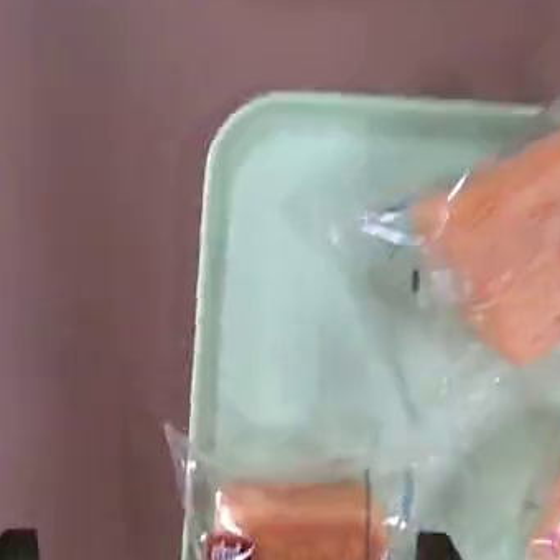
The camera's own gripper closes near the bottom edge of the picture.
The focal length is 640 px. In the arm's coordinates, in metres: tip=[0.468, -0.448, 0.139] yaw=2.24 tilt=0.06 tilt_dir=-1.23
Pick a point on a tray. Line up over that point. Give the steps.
Tray: at (285, 353)
Going straight down, the gripper lands at: (268, 411)
Offset right in the picture ≈ 0.008 m
Offset up in the picture ≈ 0.027 m
Picture right, in the arm's axes = (cos(yaw), sin(yaw)) = (cos(2.24), sin(2.24)) = (-0.620, 0.784)
Picture up, in the arm's axes = (-sin(yaw), cos(yaw)) = (-0.784, -0.620)
Move = offset right × picture right + offset up × picture up = 0.008 × (-0.620, 0.784) + 0.027 × (-0.784, -0.620) = (-0.026, -0.010) m
Goal = tip + move = (0.468, -0.448) + (-0.026, -0.010) = (0.442, -0.458) m
Distance to move = √((-0.026)² + (-0.010)²) = 0.028 m
Lined up to begin with (within 0.02 m)? 0.028 ≥ 0.02, so no
